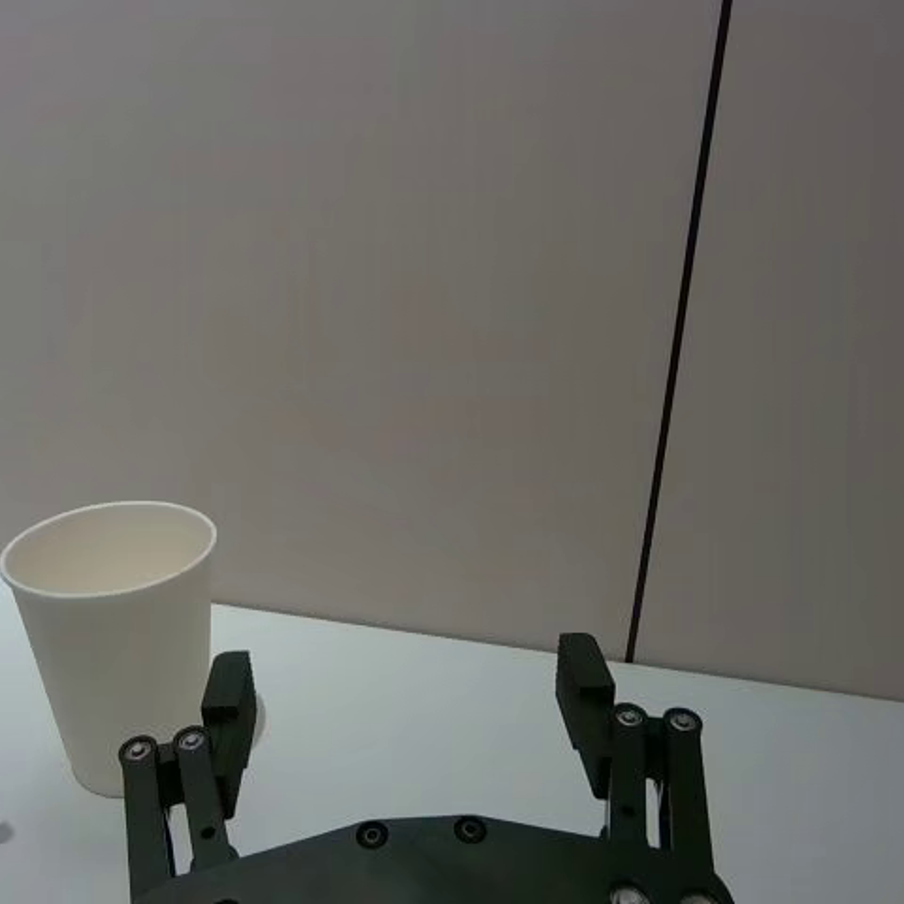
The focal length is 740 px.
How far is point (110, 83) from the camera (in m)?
0.391
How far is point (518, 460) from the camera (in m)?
0.412
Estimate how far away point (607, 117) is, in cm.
34.2
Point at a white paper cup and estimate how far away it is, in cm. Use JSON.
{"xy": [121, 667], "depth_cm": 29.9}
